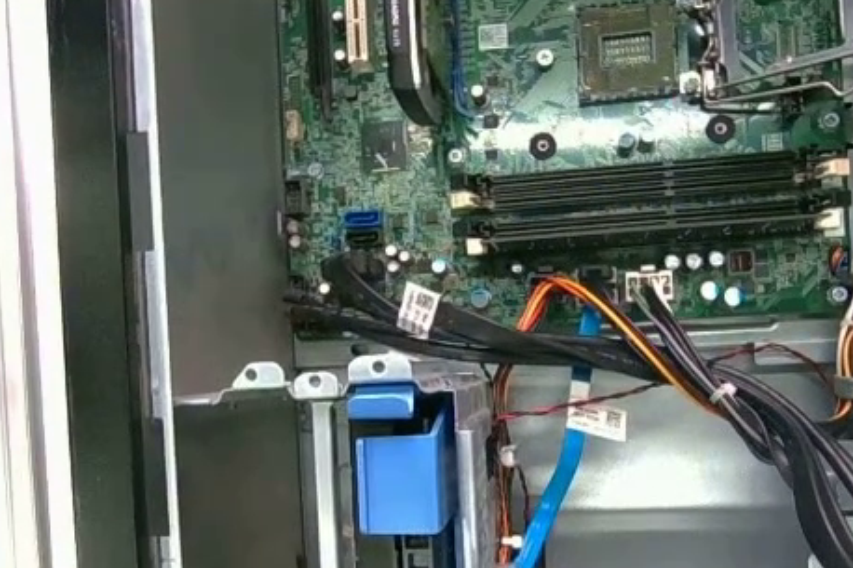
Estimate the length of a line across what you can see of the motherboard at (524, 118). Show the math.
True span ≈ 24.8 cm
Opposite edges: (284, 118), (850, 118)
Apparent span = 850 - 284 = 566 px
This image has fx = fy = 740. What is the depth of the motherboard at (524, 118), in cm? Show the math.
Distance from the camera = focal length · true span / apparent span = 740 · 24.8 / 566 = 32.4 cm
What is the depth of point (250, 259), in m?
0.304
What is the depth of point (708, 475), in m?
0.337
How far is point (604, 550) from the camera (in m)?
0.347
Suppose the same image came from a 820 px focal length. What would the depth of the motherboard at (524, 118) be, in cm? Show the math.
Distance from the camera = focal length · true span / apparent span = 820 · 24.8 / 566 = 35.9 cm
